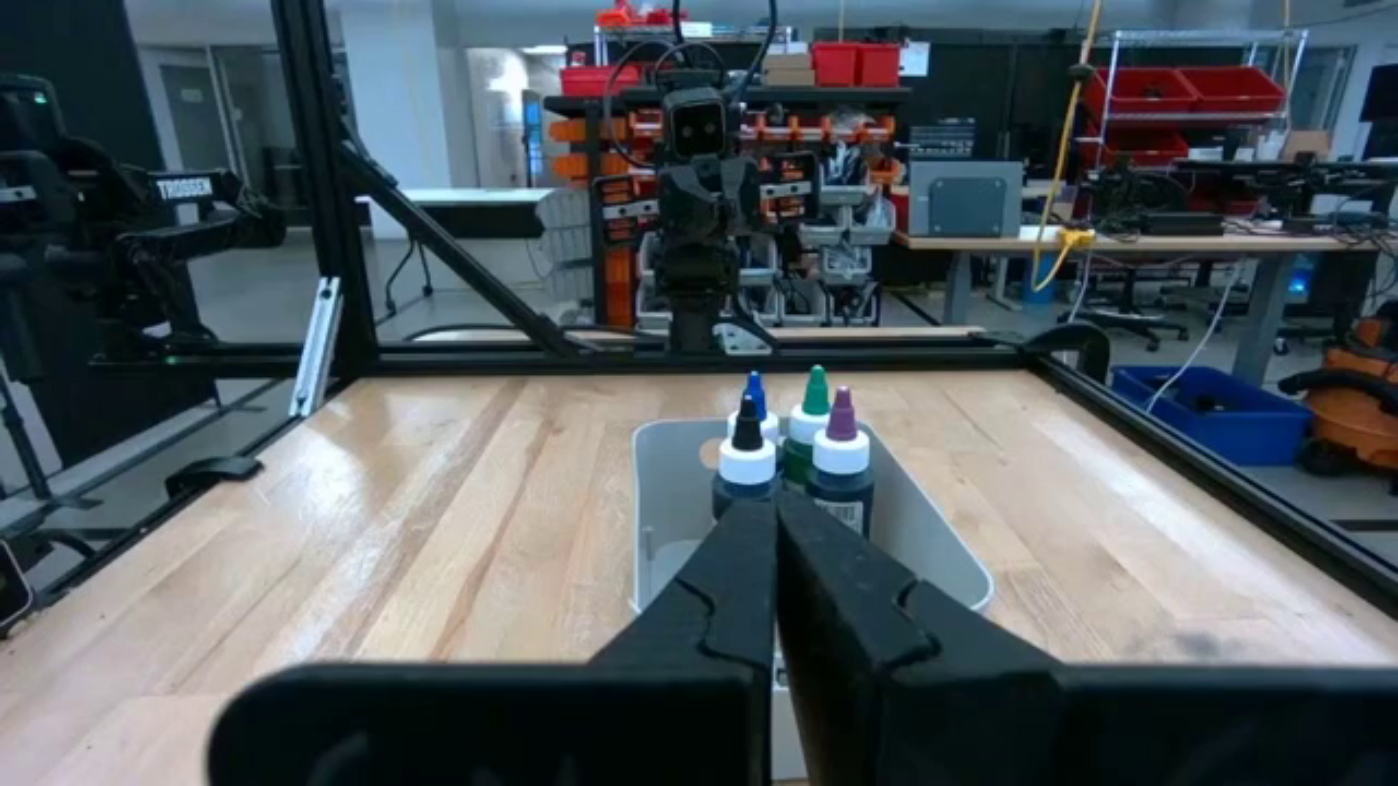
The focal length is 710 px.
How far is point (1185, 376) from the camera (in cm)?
261.1
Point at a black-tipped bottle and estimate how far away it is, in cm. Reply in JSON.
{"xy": [745, 481], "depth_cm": 34.3}
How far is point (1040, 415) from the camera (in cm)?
64.0
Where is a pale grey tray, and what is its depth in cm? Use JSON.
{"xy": [909, 531], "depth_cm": 34.1}
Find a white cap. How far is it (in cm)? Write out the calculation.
Position in the image: (842, 457)
Edge pixels: (813, 450), (868, 454)
Size in the image = sqrt((868 - 813)**2 + (454 - 450)**2) = 55 px
Physical size ~ 2.8 cm
Depth = focal length * physical size / size in the image = 710 * 2.8 / 55 = 36.1 cm
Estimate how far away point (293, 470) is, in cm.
54.6
